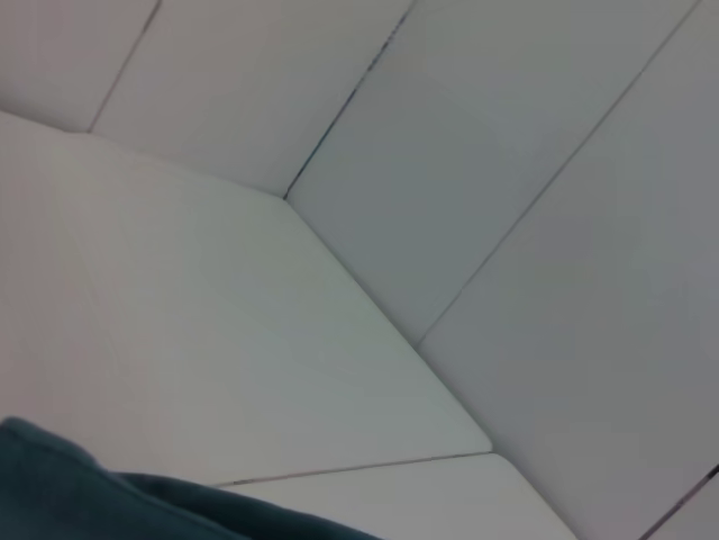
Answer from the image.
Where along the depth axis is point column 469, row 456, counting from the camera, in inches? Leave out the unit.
33.4
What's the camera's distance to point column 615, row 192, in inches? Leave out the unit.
35.5
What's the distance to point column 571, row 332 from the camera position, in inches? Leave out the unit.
35.6
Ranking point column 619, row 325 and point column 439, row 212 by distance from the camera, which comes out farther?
point column 439, row 212
